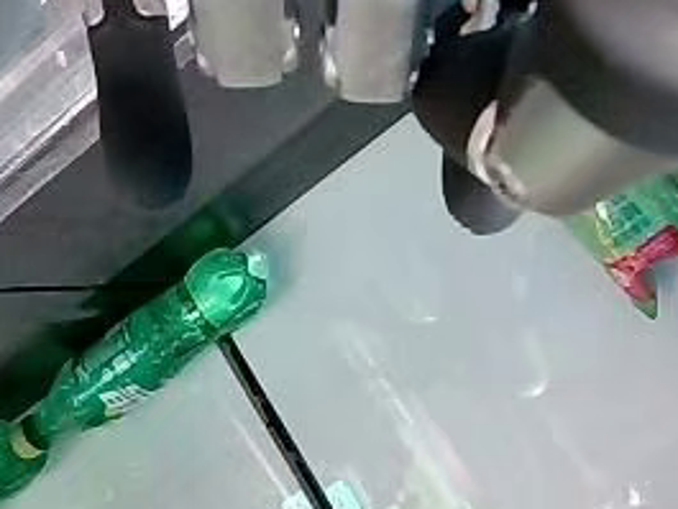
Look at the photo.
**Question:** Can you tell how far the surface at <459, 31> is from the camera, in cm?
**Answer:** Estimated at 11.0 cm.

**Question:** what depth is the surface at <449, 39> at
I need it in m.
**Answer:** The camera is 0.111 m from the surface at <449, 39>.

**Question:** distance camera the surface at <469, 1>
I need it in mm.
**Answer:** 105 mm or so.

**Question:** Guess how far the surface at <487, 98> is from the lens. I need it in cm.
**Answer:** 10.2 cm, roughly.

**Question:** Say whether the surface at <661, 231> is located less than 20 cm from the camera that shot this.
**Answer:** No

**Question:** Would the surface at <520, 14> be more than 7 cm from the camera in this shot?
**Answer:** Yes

